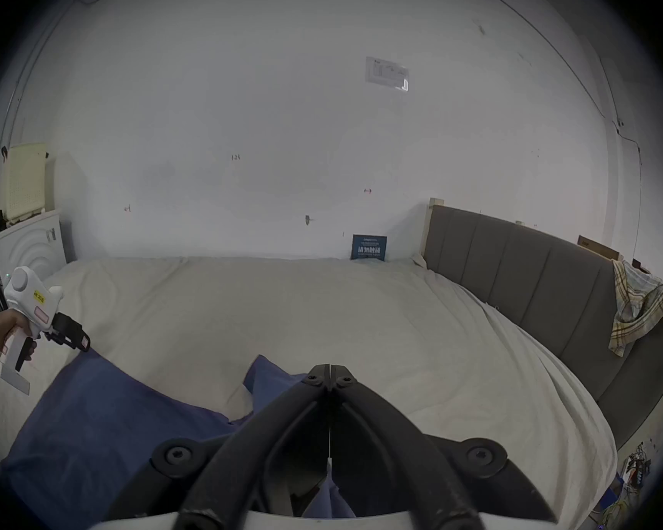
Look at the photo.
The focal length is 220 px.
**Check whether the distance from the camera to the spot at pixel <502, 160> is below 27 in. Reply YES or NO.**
NO

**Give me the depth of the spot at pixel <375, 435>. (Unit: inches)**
2.2 in

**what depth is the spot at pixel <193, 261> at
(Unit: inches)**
32.8 in

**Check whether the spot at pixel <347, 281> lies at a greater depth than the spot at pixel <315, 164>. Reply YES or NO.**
NO

